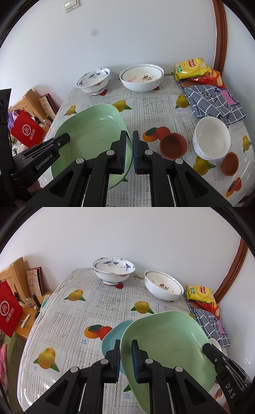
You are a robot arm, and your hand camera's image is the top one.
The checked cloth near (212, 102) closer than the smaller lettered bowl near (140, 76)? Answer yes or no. yes
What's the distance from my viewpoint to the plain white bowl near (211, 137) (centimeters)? about 20.9 cm
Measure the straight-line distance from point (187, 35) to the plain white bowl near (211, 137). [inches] about 19.6 in
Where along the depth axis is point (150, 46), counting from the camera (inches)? about 16.6 in
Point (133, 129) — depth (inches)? about 11.7 in
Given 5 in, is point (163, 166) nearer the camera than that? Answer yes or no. yes
